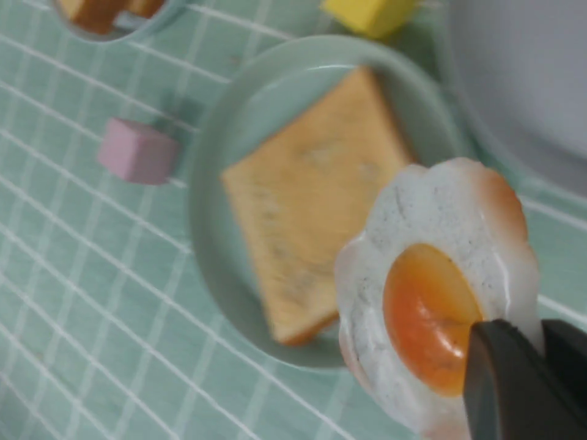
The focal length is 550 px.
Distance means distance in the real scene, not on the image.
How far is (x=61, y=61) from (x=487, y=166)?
15.26 inches

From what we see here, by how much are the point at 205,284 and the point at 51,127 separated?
245 mm

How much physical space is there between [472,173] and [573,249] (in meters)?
0.175

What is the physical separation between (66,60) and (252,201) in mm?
275

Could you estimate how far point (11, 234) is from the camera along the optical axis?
20.48 inches

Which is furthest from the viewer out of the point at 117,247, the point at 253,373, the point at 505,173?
the point at 117,247

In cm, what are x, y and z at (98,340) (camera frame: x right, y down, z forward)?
(-15.6, 9.6, 44.5)

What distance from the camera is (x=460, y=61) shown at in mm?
282

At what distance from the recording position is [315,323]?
29.2 cm

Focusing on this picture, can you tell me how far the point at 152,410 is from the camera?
1.332 ft

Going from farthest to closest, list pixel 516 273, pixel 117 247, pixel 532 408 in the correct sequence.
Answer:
pixel 117 247 > pixel 516 273 > pixel 532 408

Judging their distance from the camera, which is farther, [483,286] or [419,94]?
[419,94]

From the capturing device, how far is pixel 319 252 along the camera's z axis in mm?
289

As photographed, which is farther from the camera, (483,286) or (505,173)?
(505,173)

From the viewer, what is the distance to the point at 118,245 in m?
0.440

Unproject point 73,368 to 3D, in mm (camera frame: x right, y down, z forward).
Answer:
(-180, 122, 458)

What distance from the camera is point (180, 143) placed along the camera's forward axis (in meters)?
0.409

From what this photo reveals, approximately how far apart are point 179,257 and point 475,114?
0.230 meters

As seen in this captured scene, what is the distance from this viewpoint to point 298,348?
0.322 meters

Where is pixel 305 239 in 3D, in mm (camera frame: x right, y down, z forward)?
(6, 11, 296)

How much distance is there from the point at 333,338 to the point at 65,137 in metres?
0.311

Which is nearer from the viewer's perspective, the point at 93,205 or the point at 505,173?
the point at 505,173

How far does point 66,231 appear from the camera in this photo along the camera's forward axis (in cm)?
47.7
